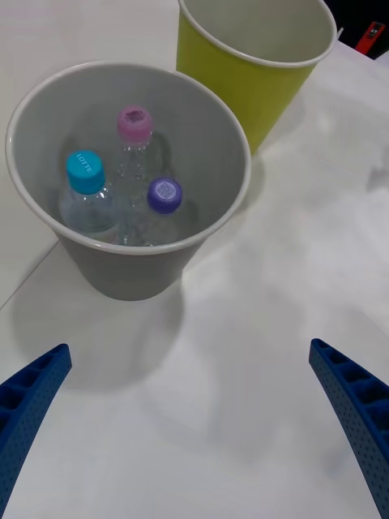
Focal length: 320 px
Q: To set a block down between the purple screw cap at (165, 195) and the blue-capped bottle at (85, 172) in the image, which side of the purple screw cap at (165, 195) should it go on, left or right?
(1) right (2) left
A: 2
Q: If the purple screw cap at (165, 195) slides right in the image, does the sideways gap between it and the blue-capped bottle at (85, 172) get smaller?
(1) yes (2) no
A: 2
